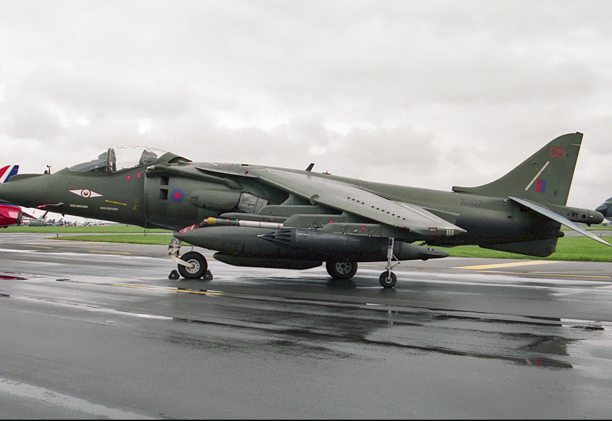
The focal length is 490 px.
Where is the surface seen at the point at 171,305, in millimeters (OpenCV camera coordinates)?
(-2395, 1691, 8764)

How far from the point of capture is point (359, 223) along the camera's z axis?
12.2 meters

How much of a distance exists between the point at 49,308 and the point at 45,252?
16.3 metres

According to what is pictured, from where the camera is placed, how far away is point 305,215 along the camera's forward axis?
12353mm

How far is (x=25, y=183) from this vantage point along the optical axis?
13.8 metres

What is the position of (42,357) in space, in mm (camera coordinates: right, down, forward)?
(-2843, 1586, 5297)

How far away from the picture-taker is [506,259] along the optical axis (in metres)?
23.8

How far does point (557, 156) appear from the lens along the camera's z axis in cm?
1489

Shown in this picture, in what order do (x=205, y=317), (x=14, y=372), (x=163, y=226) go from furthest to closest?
(x=163, y=226) > (x=205, y=317) > (x=14, y=372)

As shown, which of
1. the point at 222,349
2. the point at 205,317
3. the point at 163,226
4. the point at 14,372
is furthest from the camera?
the point at 163,226

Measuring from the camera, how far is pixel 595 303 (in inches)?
391

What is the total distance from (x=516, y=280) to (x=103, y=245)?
2337cm

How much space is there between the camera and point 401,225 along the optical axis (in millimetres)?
11169

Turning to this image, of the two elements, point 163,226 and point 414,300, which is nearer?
point 414,300

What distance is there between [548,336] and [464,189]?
889 centimetres

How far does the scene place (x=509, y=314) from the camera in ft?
28.0

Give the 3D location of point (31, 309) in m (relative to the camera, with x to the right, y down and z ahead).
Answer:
(-4.51, 1.62, 8.05)

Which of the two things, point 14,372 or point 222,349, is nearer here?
point 14,372

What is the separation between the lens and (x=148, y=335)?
6.39 meters

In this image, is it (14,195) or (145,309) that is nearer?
(145,309)

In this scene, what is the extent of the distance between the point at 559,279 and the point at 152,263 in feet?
45.2

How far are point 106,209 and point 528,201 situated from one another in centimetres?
1208

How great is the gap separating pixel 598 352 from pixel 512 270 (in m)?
12.6
